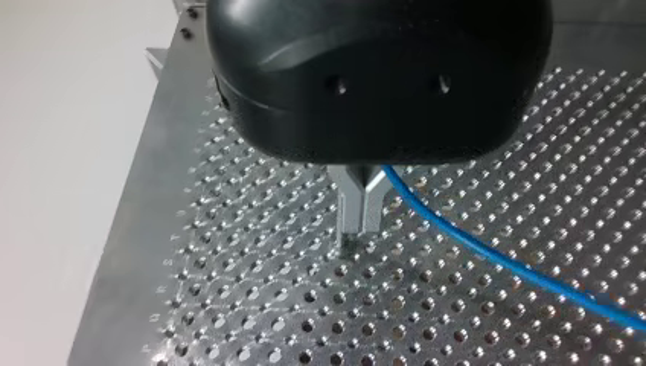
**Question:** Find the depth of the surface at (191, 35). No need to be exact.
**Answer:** That's 0.45 m.

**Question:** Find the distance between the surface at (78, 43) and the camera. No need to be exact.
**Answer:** The surface at (78, 43) sits about 0.48 m away.

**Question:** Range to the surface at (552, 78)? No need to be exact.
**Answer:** Estimated at 0.42 m.

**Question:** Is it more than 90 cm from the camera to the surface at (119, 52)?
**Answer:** no

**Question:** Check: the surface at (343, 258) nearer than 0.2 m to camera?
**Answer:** no

